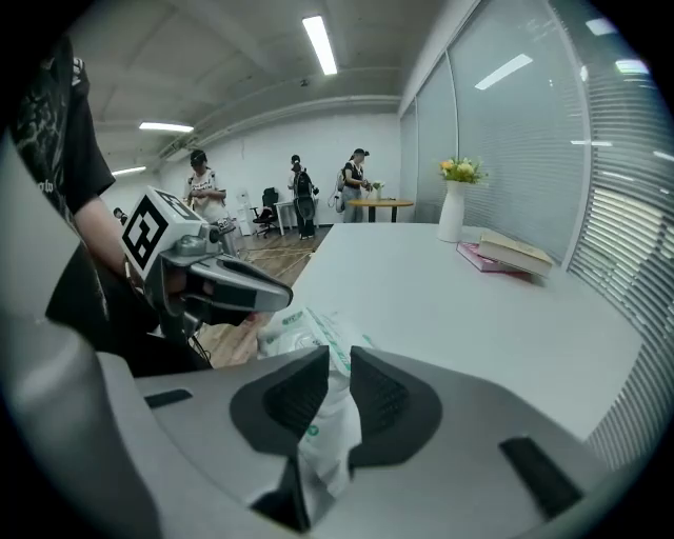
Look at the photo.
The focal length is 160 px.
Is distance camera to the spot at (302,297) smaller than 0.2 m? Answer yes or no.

no

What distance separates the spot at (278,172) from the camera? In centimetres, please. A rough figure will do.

Roughly 339 cm.

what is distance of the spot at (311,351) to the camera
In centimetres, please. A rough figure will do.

Maybe 9 cm.

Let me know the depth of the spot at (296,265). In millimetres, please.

About 2186 mm.

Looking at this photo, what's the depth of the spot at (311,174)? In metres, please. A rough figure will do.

It's roughly 3.39 m from the lens.

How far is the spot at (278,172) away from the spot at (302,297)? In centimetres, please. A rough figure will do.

Best guess: 418 cm.

